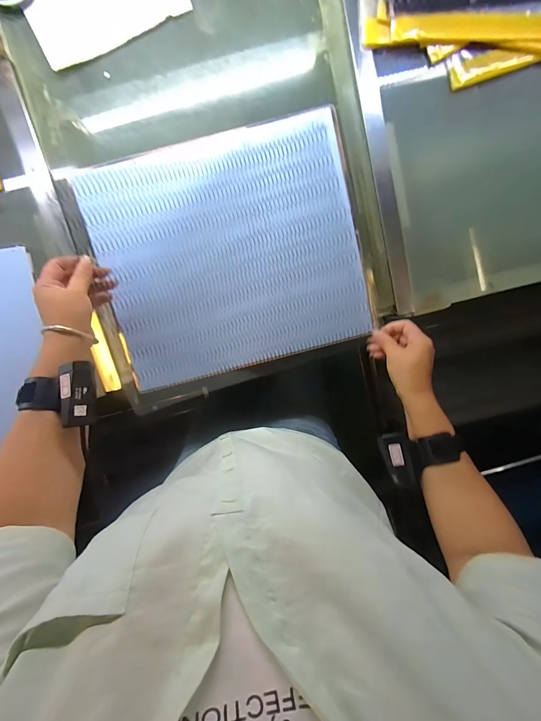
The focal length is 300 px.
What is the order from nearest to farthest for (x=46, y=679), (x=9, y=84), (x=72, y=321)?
1. (x=46, y=679)
2. (x=72, y=321)
3. (x=9, y=84)

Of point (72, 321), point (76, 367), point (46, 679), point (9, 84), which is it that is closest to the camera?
point (46, 679)

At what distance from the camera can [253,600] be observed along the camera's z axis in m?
0.183

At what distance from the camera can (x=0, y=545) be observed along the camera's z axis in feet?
0.824

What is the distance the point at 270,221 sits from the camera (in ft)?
1.539

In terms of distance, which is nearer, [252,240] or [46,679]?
[46,679]

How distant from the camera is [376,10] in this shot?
42.0 cm

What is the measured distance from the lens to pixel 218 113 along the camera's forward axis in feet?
1.435

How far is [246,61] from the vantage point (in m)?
0.438

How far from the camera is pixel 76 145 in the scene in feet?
1.456

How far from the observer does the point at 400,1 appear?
41.4 cm

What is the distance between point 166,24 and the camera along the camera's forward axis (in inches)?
16.49

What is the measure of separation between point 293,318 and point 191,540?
1.155 ft

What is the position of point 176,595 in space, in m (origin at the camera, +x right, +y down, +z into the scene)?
(-0.060, 0.151, 0.192)

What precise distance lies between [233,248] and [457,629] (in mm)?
479

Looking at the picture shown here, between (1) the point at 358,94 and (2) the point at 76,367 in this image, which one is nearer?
(2) the point at 76,367

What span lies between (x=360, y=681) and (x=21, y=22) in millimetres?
779

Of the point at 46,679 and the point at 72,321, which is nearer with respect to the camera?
the point at 46,679

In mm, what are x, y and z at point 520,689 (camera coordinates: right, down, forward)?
(121, 159, 145)

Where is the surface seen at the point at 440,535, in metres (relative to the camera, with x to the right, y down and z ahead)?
(0.207, 0.213, 0.364)

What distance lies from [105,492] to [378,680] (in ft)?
2.500

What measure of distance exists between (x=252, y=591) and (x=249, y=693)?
0.043 m

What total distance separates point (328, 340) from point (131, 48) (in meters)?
0.507
